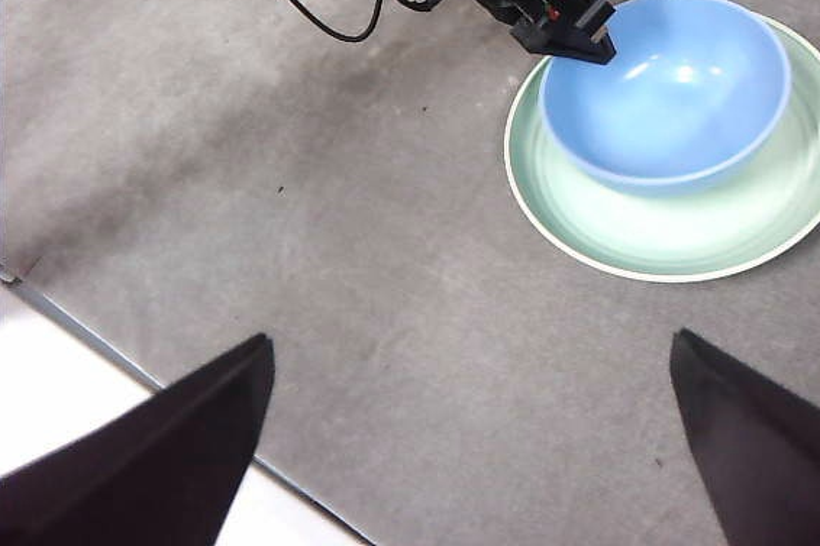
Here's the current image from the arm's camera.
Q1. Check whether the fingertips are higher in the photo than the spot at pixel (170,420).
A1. Yes.

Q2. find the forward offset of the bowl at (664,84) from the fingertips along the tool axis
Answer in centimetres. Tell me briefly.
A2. Approximately 32.5 cm.

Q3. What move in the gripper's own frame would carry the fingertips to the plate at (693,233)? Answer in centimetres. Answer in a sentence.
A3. The gripper should go 12.8 cm to the right, 8.6 cm down and 24.2 cm forward.

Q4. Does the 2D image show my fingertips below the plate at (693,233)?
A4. Yes.

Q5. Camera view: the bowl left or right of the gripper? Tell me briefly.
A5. The answer is right.

